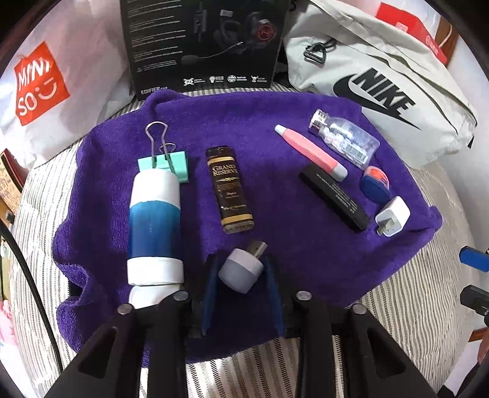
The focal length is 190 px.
Laying a cloth over one half of the frame, right or left, which half leaves the blue-and-white tube covered? Format: JSON
=> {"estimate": "left"}
Spin the picture a full turn in its own plane. Which side of the brown Grand Reserve bottle at (237,219) is the blue-and-white tube on then, right or left? Format: JSON
=> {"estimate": "left"}
